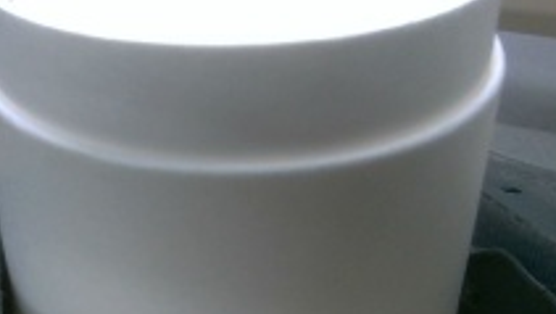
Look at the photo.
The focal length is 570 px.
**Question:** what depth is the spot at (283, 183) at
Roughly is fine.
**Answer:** Approx. 2 inches

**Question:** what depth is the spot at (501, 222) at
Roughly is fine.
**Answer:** Approx. 3 inches

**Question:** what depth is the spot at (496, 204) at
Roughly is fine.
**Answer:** Approx. 4 inches

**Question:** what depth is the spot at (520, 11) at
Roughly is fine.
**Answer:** Approx. 59 inches

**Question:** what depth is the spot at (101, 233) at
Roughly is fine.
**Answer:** Approx. 2 inches

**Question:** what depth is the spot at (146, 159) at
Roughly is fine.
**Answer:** Approx. 2 inches

